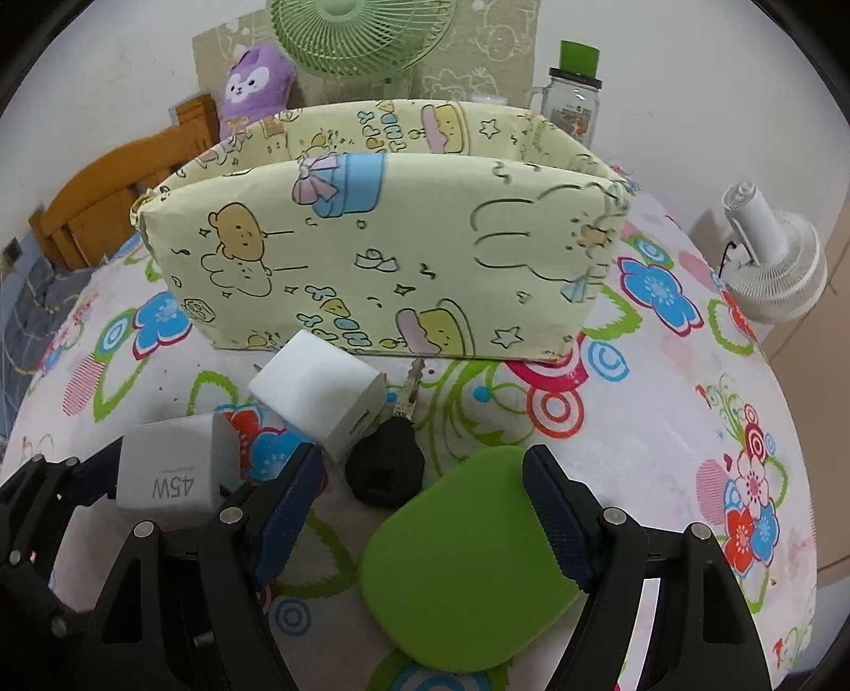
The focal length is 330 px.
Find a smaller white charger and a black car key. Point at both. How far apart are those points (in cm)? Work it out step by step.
Smaller white charger: at (318, 393), depth ≈ 12.3 cm
Black car key: at (384, 470), depth ≈ 12.3 cm
Difference in the image plane ≈ 4.0 cm
Depth difference = 12.3 - 12.3 = 0.0 cm
Total distance = sqrt(difference in the image plane^2 + depth difference^2) = sqrt(4.0^2 + 0.0^2) = 4.0 cm
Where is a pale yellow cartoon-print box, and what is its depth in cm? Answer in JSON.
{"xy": [383, 249], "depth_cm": 10.5}
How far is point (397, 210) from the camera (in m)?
0.09
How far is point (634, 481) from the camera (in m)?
0.12
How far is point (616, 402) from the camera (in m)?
0.14
